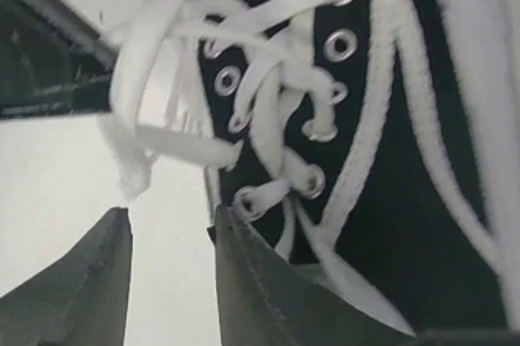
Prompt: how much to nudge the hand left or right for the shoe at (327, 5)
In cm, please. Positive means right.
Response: +4.4

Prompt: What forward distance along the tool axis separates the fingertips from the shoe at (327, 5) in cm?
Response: 5.9

